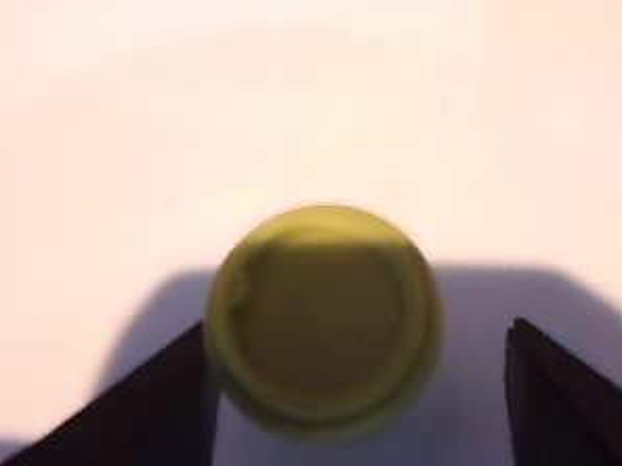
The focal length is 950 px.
The capsule is how far from the camera?

12.2 centimeters

Width of the capsule please.

3.0 centimeters

